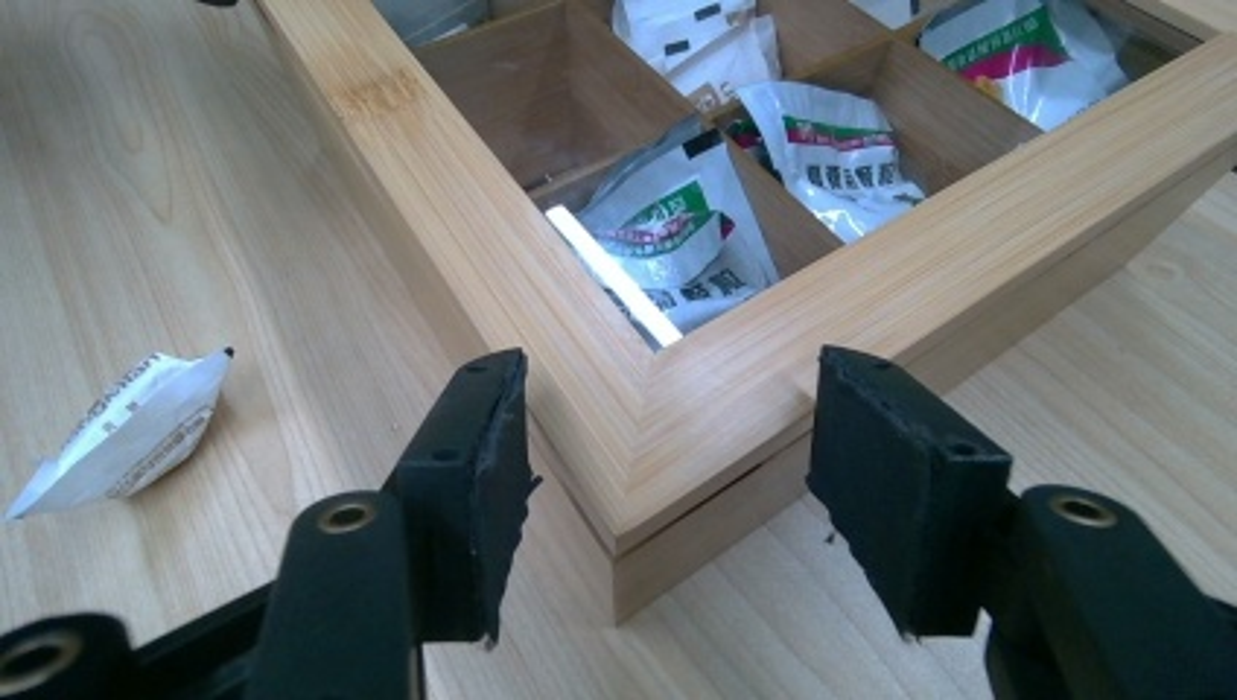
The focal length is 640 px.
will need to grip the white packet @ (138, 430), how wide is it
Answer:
2.6 centimeters
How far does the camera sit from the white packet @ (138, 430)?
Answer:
18.0 centimeters
